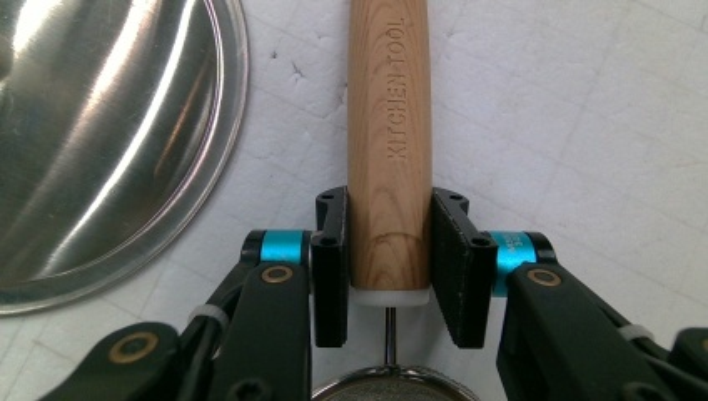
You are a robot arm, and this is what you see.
Operator: Is the point at column 470, row 238 further back in the scene than the point at column 670, row 30?
Robot: No
Operator: So how far is the point at column 670, row 30 from the point at column 288, row 264? Measure in cm. A rough figure will do.
Robot: 14 centimeters
Operator: How far into the scene is the point at column 30, row 203, counting from the camera? Measure in cm. A rough figure will do.
Robot: 10 centimeters
Operator: What's the depth to the point at column 166, row 239? Measure in cm. A rough figure will do.
Robot: 11 centimeters
Operator: Okay, the point at column 278, row 216 versus the point at column 288, row 264: which one's closer to the camera?
Robot: The point at column 288, row 264
Operator: Estimate the distance from the camera to the point at column 393, row 146. Measure in cm. A rough figure will do.
Robot: 8 centimeters
Operator: Find the real distance, not the image one, between the point at column 278, row 216 and the point at column 30, row 203. Measure in cm. A rough figure will do.
Robot: 7 centimeters
Operator: So how far is the point at column 470, row 238 from the point at column 393, row 146? Measure in cm. A rough figure will do.
Robot: 3 centimeters
